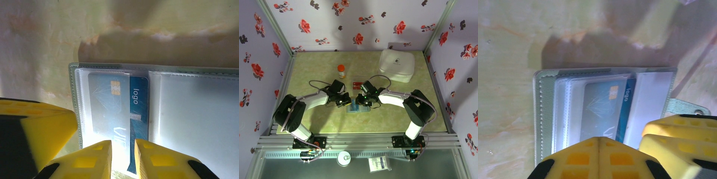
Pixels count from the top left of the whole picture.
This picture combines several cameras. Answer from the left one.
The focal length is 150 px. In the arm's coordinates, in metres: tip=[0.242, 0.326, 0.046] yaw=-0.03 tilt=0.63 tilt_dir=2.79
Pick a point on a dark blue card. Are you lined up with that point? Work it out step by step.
Dark blue card: pixel (139, 108)
Spot straight below the gripper: (140, 130)
Offset right in the image ~ -0.002 m
Offset up in the image ~ 0.018 m
Image right, in the arm's axes = (cos(yaw), sin(yaw)) = (cos(-0.03), sin(-0.03)) = (1.000, -0.030)
Image up, in the arm's axes = (-sin(yaw), cos(yaw)) = (0.030, 1.000)
Move = offset right * image right + offset up * image up = -0.002 * (1.000, -0.030) + 0.018 * (0.030, 1.000) = (-0.001, 0.018) m
New position = tip + move = (0.242, 0.326) + (-0.001, 0.018) = (0.241, 0.344) m
Length of the move = sqrt((-0.001)**2 + 0.018**2) = 0.018 m
Lined up (within 0.02 m)? 0.018 < 0.02, so yes
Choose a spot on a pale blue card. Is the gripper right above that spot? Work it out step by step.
Pale blue card: pixel (110, 108)
Spot straight below the gripper: (140, 130)
Offset right in the image ~ -0.028 m
Offset up in the image ~ 0.013 m
Image right, in the arm's axes = (cos(yaw), sin(yaw)) = (cos(-0.03), sin(-0.03)) = (1.000, -0.030)
Image up, in the arm's axes = (-sin(yaw), cos(yaw)) = (0.030, 1.000)
Move = offset right * image right + offset up * image up = -0.028 * (1.000, -0.030) + 0.013 * (0.030, 1.000) = (-0.028, 0.014) m
New position = tip + move = (0.242, 0.326) + (-0.028, 0.014) = (0.214, 0.340) m
Length of the move = sqrt((-0.028)**2 + 0.014**2) = 0.031 m
Lined up (within 0.02 m)? 0.031 >= 0.02, so no
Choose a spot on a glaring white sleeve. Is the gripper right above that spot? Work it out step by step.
Glaring white sleeve: pixel (194, 119)
Spot straight below the gripper: (140, 130)
Offset right in the image ~ 0.036 m
Offset up in the image ~ 0.017 m
Image right, in the arm's axes = (cos(yaw), sin(yaw)) = (cos(-0.03), sin(-0.03)) = (1.000, -0.030)
Image up, in the arm's axes = (-sin(yaw), cos(yaw)) = (0.030, 1.000)
Move = offset right * image right + offset up * image up = 0.036 * (1.000, -0.030) + 0.017 * (0.030, 1.000) = (0.037, 0.016) m
New position = tip + move = (0.242, 0.326) + (0.037, 0.016) = (0.279, 0.342) m
Length of the move = sqrt(0.037**2 + 0.016**2) = 0.040 m
Lined up (within 0.02 m)? 0.040 >= 0.02, so no
